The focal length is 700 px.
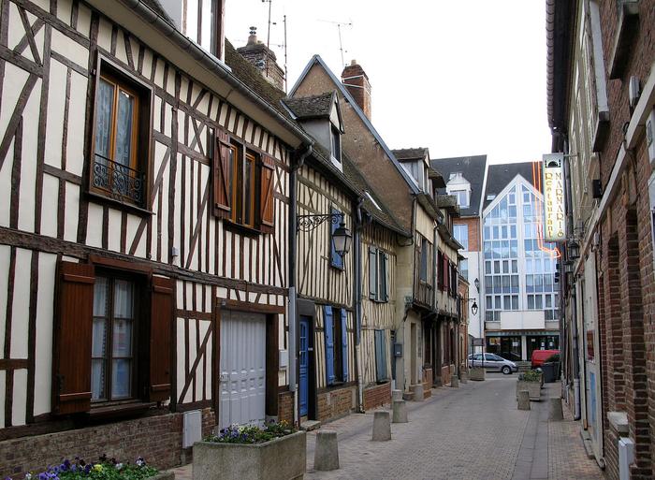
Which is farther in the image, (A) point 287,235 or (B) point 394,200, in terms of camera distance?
(B) point 394,200

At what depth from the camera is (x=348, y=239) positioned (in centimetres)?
1224

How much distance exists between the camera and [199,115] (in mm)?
9578

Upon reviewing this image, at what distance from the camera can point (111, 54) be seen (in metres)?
7.66

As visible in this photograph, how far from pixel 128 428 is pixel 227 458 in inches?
56.5

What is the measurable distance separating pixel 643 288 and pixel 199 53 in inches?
236

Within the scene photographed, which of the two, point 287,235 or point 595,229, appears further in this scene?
point 287,235

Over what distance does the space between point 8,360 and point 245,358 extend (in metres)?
5.19

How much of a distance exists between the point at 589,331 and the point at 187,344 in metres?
5.82

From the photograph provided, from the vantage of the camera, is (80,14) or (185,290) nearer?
(80,14)

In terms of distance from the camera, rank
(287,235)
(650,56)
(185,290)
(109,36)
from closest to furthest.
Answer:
(650,56), (109,36), (185,290), (287,235)

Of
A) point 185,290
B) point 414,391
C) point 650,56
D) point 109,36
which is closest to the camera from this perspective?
point 650,56

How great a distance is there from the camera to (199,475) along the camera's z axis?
23.0ft

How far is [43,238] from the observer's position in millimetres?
6531

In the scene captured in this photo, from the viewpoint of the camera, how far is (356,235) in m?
16.9

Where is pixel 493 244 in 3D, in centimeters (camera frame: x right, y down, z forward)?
(1295, 36, 5472)

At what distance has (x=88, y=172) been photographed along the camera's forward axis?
23.4 ft

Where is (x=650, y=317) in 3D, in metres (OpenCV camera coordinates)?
(2.18, 0.52, 4.73)

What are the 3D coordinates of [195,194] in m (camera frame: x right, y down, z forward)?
(-1.76, -0.61, 9.35)

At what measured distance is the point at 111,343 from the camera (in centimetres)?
767

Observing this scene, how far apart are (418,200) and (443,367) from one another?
911cm

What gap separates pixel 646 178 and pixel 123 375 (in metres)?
5.84

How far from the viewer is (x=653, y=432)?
4.87 meters
